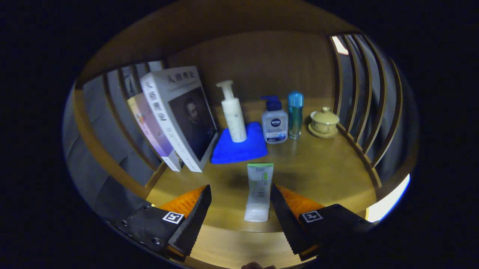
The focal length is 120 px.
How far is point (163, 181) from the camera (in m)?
0.266
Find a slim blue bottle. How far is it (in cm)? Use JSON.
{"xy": [295, 113], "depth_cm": 26.3}
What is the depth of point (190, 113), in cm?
25.1
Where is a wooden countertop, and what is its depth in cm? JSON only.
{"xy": [325, 172], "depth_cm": 20.7}
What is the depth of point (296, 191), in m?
0.194
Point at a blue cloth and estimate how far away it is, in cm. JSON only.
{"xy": [239, 147], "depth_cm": 30.2}
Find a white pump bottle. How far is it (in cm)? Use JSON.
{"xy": [232, 112], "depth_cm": 28.0}
